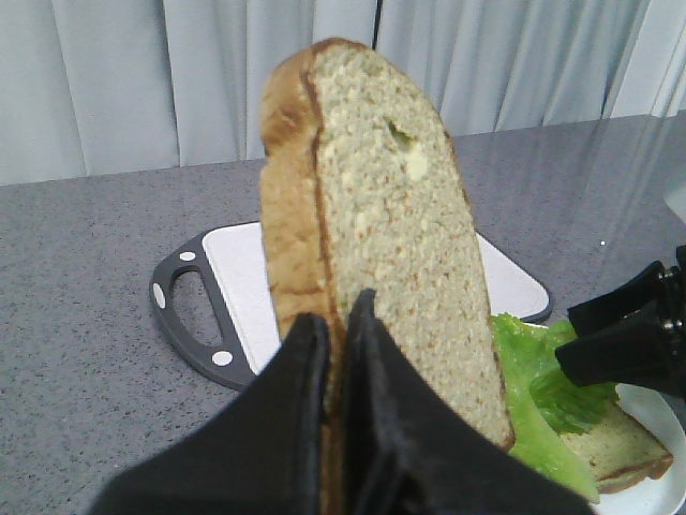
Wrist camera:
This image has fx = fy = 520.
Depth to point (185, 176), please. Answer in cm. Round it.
About 69 cm
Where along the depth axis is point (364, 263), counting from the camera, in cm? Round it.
About 14 cm
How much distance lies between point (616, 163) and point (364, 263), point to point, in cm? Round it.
About 84 cm
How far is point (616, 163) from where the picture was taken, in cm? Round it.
About 85 cm
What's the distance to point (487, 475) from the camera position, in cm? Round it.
About 6 cm
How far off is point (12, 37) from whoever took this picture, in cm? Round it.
About 56 cm
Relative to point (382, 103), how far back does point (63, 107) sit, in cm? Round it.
About 45 cm
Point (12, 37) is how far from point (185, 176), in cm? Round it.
About 24 cm
